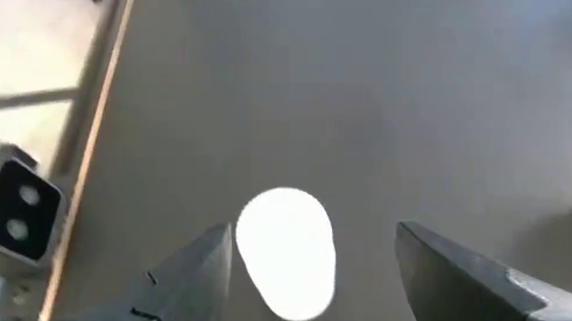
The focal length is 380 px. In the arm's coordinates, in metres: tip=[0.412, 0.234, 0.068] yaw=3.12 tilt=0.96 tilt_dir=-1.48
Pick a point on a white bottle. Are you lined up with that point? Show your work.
White bottle: pixel (288, 251)
Spot straight below the gripper: (336, 311)
Error right in the image ~ -0.012 m
Error up in the image ~ 0.004 m
Image right, in the arm's axes = (cos(yaw), sin(yaw)) = (cos(3.12), sin(3.12)) = (-1.000, 0.022)
Image up, in the arm's axes = (-sin(yaw), cos(yaw)) = (-0.022, -1.000)
Move = error right * image right + error up * image up = -0.012 * (-1.000, 0.022) + 0.004 * (-0.022, -1.000) = (0.012, -0.004) m
Goal = tip + move = (0.412, 0.234) + (0.012, -0.004) = (0.424, 0.230) m
Distance to move = sqrt(0.012**2 + (-0.004)**2) = 0.013 m
Lined up (within 0.02 m)? 0.013 < 0.02, so yes
